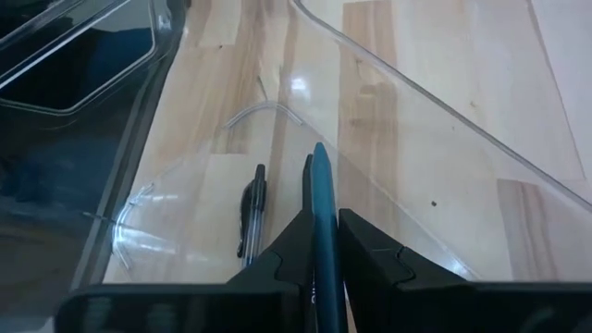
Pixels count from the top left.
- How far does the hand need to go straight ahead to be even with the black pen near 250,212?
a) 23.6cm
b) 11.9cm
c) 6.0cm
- c)
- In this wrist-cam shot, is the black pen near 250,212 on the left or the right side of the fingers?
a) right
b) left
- b)
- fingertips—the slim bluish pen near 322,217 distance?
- 0.7cm.
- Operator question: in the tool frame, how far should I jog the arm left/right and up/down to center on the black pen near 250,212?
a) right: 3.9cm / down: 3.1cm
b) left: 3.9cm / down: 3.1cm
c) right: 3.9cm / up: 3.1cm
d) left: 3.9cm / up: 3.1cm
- b)
